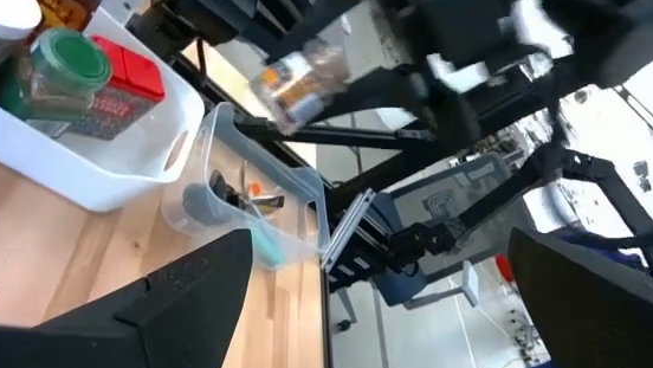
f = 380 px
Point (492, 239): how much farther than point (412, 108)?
152.8 cm
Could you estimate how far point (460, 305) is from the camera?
392.0 cm
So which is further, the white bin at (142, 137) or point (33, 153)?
the white bin at (142, 137)
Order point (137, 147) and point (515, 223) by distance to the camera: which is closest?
point (137, 147)
